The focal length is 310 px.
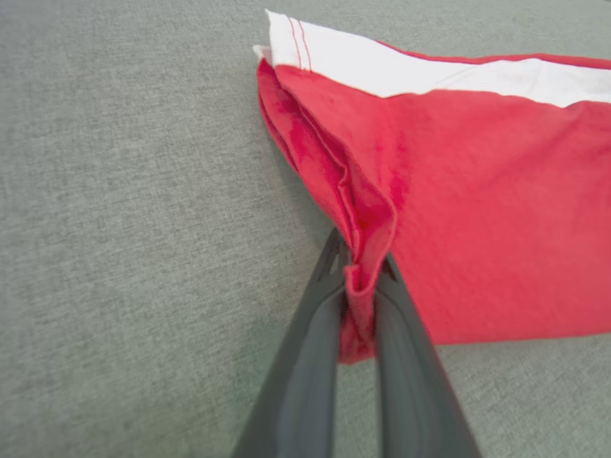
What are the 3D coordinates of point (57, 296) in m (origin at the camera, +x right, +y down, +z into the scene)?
(-0.080, 0.022, 0.109)

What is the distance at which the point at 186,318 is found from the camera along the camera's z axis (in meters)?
0.112

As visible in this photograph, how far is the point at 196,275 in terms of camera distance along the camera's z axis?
0.385ft

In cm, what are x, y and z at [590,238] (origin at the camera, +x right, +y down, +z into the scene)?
(15.5, 0.6, 15.0)

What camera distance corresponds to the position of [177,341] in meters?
0.109

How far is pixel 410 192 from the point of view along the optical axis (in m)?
0.142

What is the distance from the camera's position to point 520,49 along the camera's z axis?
22.3 centimetres

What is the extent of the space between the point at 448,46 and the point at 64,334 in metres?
0.258

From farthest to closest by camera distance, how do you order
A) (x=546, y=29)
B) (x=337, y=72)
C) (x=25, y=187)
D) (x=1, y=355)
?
(x=546, y=29)
(x=337, y=72)
(x=25, y=187)
(x=1, y=355)

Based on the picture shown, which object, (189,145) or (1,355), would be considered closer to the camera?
(1,355)

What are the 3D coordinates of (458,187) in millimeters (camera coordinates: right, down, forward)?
(76, -21, 147)

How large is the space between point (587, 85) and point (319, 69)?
203 mm

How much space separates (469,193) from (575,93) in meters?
0.136

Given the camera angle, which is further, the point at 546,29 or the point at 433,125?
the point at 546,29

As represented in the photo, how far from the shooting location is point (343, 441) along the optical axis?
0.342 ft

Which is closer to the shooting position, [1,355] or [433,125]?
[1,355]

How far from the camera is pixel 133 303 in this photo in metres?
0.111

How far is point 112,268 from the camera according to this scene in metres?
0.114

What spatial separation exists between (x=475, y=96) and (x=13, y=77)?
22.4 cm

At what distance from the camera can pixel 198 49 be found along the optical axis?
6.44 inches

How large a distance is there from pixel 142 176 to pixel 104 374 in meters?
0.071

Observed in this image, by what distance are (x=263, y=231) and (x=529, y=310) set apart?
125mm

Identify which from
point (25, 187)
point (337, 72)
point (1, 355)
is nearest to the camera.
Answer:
point (1, 355)
